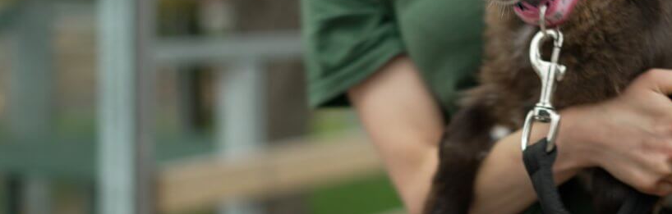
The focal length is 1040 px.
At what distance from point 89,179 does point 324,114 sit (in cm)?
850

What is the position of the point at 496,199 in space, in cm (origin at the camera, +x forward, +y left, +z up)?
(180, -28, -16)

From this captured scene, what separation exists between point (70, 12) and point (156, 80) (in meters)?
0.55

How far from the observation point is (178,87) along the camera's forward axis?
6.49 meters

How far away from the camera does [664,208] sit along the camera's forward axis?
5.80ft

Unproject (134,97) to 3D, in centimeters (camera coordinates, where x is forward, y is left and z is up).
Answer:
(383, 72, 3)

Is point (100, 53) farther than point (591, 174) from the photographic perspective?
Yes

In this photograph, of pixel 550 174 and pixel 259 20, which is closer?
pixel 550 174

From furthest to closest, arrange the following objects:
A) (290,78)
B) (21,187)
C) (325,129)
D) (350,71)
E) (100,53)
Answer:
(325,129), (290,78), (21,187), (100,53), (350,71)

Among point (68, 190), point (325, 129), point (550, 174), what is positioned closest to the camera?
point (550, 174)

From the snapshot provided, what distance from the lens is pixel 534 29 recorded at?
1687 mm

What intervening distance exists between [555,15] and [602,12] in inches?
5.8

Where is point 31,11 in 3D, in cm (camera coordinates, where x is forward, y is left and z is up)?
(519, 147, 46)

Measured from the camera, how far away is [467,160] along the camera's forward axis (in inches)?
73.1

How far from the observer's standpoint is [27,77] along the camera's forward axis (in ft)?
17.1

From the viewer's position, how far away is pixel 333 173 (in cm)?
544

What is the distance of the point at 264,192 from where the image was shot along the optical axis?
197 inches

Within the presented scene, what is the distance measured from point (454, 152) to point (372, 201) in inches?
255

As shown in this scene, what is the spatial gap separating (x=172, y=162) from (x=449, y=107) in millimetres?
3155

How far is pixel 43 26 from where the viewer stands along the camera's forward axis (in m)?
5.25

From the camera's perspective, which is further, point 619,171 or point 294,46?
point 294,46

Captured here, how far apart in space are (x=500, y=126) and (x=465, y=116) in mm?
74

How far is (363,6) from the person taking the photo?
2026mm
